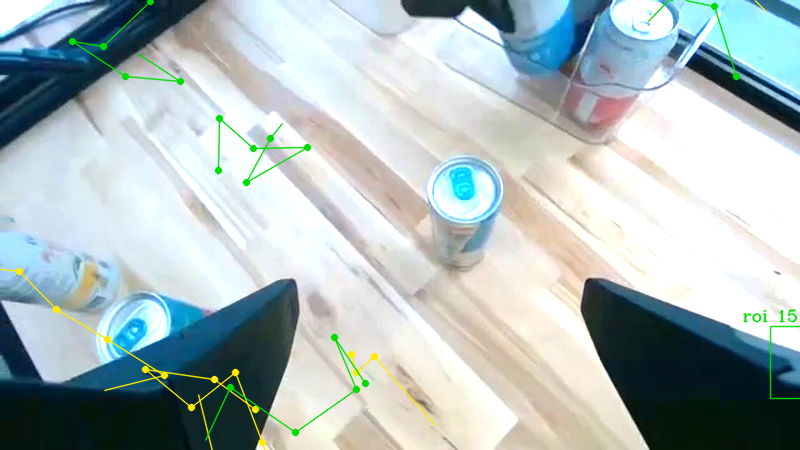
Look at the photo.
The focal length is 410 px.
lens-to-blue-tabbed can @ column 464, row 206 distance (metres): 0.280
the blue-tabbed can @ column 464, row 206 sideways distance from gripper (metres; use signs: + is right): 0.028
